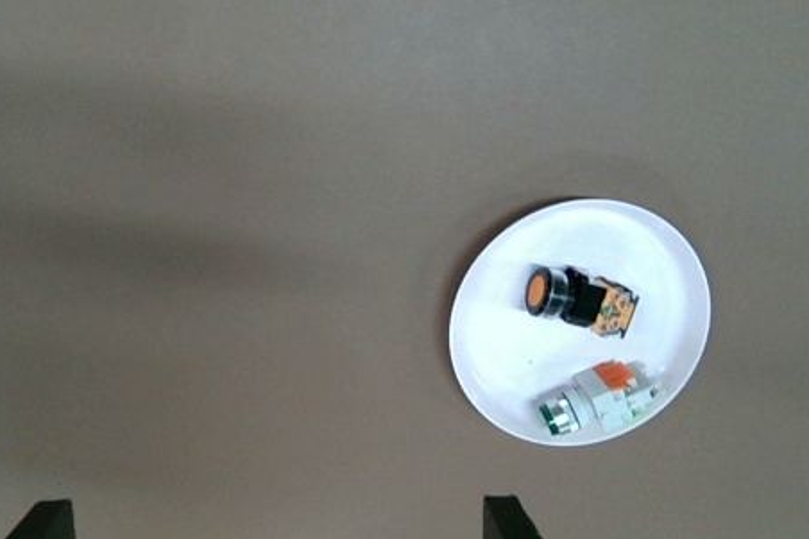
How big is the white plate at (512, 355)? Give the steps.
Real size: about 18.1 cm
Edges: (451, 322), (707, 322)
Size in pixels = 707 - 451 = 256 px
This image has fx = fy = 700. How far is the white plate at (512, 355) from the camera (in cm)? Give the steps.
Distance from the camera = focal length * real size / size in pixels = 700 * 18.1 / 256 = 49.5 cm
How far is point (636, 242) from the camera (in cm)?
48.0
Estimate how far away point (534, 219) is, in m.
0.47
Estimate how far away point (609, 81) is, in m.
0.46
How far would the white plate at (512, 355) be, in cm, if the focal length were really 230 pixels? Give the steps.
Distance from the camera = focal length * real size / size in pixels = 230 * 18.1 / 256 = 16.3 cm
